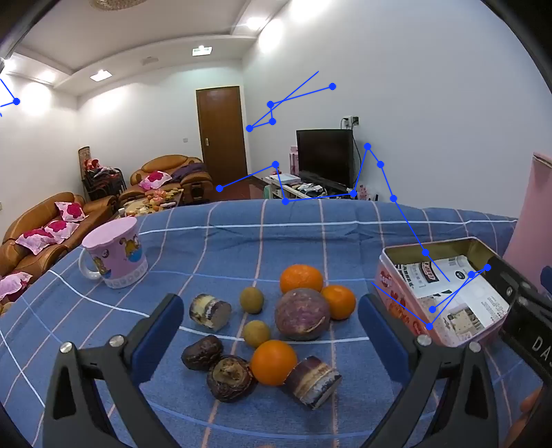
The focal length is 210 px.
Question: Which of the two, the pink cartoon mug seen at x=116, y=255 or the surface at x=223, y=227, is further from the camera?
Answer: the surface at x=223, y=227

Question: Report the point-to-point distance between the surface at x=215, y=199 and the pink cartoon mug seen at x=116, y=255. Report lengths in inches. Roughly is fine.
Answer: approximately 130 inches

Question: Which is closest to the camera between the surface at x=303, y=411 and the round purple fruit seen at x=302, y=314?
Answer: the surface at x=303, y=411

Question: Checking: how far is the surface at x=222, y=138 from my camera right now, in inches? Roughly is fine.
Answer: approximately 153 inches

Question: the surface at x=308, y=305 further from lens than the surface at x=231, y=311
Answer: no

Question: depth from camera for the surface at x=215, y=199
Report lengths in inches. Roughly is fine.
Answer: approximately 134 inches

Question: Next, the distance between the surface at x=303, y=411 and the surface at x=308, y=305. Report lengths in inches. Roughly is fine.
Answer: approximately 4 inches

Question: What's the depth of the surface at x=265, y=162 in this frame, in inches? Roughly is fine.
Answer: approximately 136 inches

